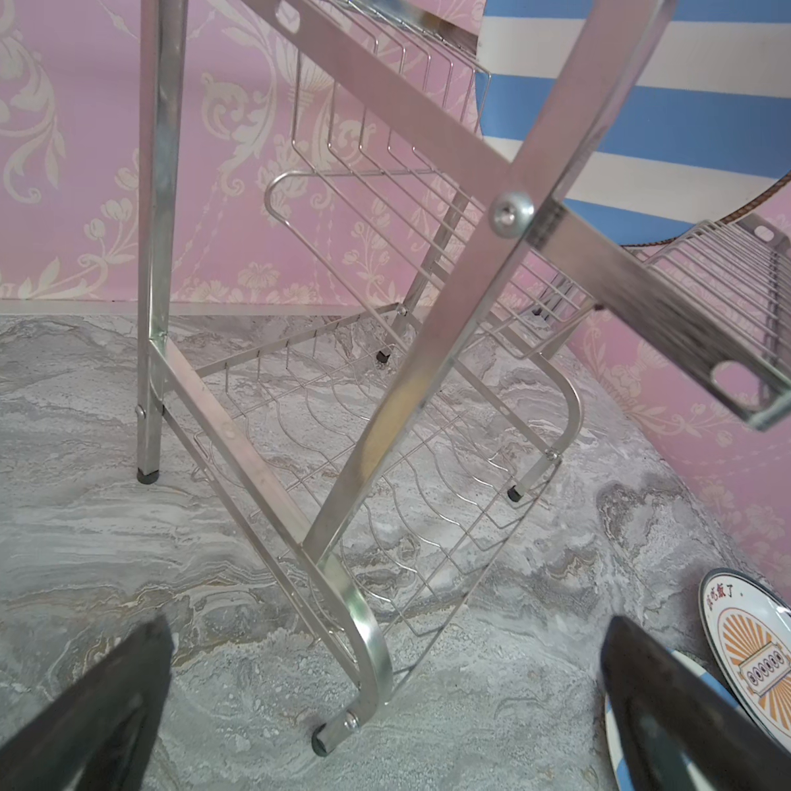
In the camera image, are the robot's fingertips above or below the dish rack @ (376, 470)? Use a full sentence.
In the camera image, the robot's fingertips are below the dish rack @ (376, 470).
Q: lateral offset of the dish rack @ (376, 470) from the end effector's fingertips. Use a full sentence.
Measured sideways from the fingers, the position of the dish rack is 0.4 cm left.
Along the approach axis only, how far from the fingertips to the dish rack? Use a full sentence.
Looking down the gripper's axis, the fingertips are behind the dish rack by 7.4 cm.
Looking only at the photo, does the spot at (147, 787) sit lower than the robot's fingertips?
Yes.
